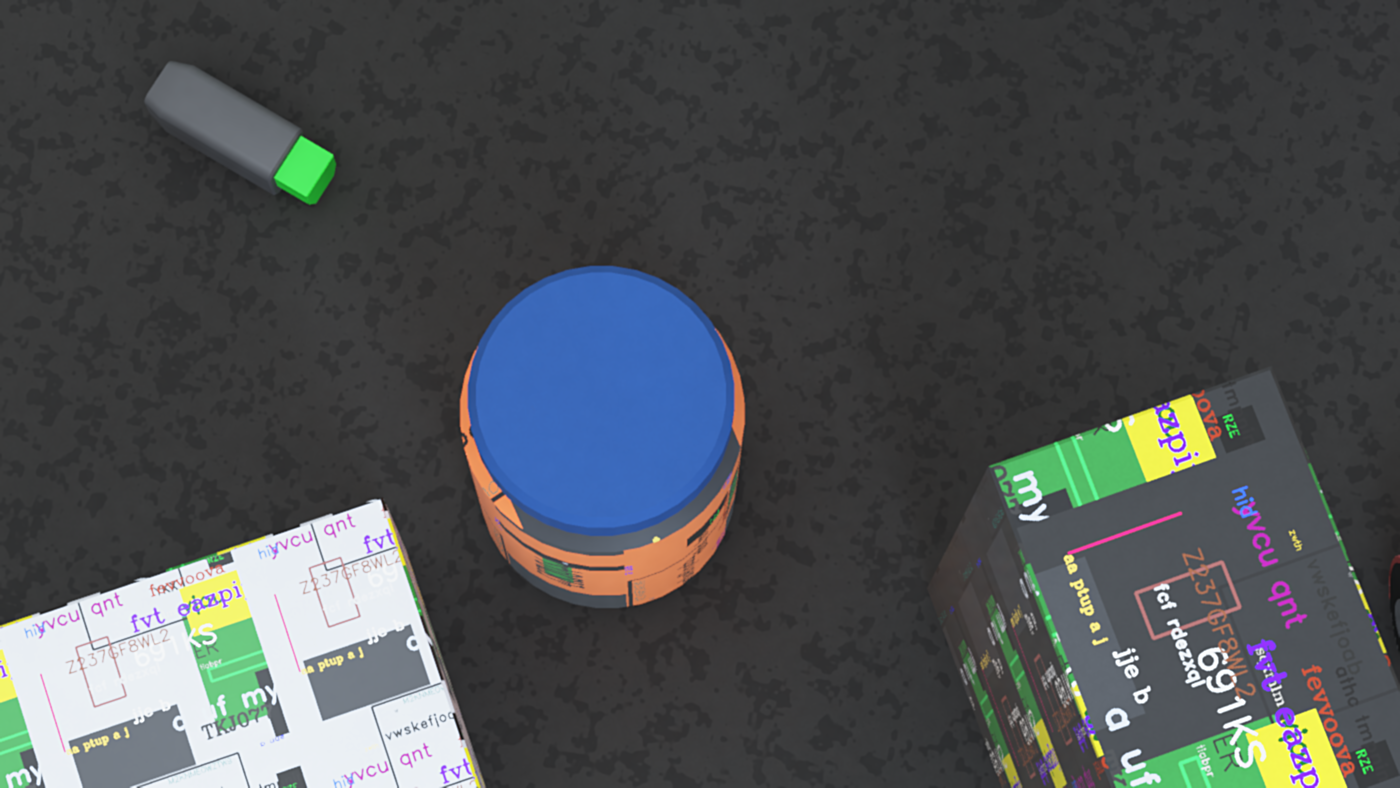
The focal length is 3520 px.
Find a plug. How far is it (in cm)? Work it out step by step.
Pixel: (238, 133)
Opposite edges: (154, 83), (326, 185)
Apparent size = sqrt((326 - 154)**2 + (185 - 83)**2) = 200 px
Real size ~ 5.1 cm
Depth = focal length * real size / apparent size = 3520 * 5.1 / 200 = 89.8 cm
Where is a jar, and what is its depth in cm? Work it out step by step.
Pixel: (604, 435)
Opposite edges: (462, 437), (742, 437)
Apparent size = 742 - 462 = 280 px
Real size ~ 6.3 cm
Depth = focal length * real size / apparent size = 3520 * 6.3 / 280 = 79.2 cm
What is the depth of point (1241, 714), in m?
0.711
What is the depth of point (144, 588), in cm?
80.6
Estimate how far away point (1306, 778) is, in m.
0.708
